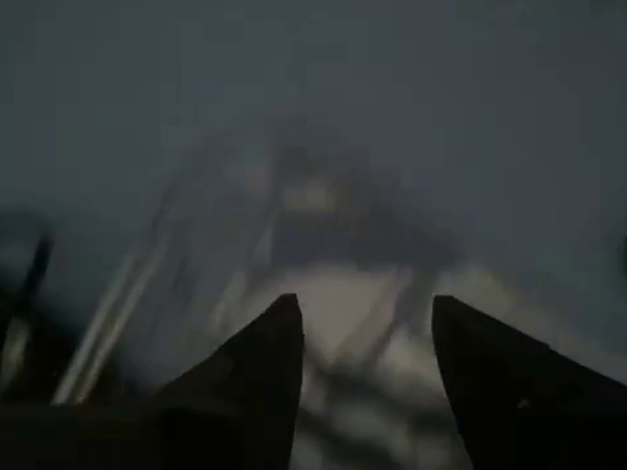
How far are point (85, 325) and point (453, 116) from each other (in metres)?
0.23

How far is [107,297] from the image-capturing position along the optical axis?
0.796 ft

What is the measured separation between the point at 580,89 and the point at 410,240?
0.11m

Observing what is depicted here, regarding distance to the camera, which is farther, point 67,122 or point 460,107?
point 67,122

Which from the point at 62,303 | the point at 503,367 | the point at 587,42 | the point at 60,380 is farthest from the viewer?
the point at 62,303

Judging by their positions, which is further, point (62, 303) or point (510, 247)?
point (62, 303)

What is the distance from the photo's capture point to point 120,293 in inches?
9.52

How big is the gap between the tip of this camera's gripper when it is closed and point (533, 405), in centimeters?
5.2

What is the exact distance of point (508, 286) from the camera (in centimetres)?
22.0

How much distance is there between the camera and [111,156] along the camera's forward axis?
231mm

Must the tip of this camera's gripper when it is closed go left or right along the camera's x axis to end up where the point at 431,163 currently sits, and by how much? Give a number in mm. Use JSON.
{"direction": "right", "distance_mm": 46}

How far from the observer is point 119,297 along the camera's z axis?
24.2cm

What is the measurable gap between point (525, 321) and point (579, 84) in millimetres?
124

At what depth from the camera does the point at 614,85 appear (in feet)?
0.66

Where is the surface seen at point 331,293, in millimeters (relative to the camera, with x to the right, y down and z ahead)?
(10, 31, 228)

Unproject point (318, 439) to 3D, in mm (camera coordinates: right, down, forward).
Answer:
(3, 118, 241)

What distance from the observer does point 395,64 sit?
211 millimetres

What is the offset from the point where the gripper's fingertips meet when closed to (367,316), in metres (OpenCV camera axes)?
(0.015, 0.024, 0.119)

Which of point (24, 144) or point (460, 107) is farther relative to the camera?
point (24, 144)

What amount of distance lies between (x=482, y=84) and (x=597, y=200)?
0.276 feet

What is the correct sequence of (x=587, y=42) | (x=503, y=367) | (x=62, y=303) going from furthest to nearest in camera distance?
(x=62, y=303)
(x=587, y=42)
(x=503, y=367)

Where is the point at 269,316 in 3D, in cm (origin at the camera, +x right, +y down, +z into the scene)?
(-0.9, 1.7, 8.8)

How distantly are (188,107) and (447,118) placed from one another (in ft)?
0.44

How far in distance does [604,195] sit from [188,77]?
222mm

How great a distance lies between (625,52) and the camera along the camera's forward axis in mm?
199

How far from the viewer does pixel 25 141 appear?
23.5 cm

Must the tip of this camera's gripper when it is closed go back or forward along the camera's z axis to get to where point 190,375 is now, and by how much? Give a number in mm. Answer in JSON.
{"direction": "back", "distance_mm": 44}
